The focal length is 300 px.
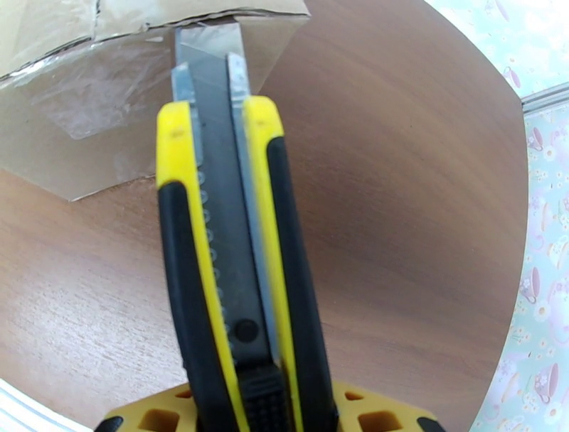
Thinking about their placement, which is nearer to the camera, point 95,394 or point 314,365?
point 314,365

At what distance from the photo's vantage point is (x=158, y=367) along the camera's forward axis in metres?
0.20

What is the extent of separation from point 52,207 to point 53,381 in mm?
147

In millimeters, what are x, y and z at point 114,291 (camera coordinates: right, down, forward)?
(-119, 40, 196)

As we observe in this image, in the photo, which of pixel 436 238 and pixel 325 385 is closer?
pixel 325 385

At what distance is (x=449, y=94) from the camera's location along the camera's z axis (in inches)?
12.20

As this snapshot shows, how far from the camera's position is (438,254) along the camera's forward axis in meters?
0.28

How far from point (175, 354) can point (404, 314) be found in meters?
0.21

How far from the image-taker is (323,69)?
0.25 meters

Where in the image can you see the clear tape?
[107, 92]

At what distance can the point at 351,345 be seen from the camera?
250 mm

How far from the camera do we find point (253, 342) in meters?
0.06

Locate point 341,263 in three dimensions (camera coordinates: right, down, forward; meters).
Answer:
(0.056, 0.022, 0.249)

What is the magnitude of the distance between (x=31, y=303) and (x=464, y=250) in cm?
44.1

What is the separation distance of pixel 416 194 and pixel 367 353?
164 millimetres

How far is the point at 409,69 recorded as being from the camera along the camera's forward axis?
28.9 centimetres

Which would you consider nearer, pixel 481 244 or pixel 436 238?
pixel 436 238

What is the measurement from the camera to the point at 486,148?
12.91 inches
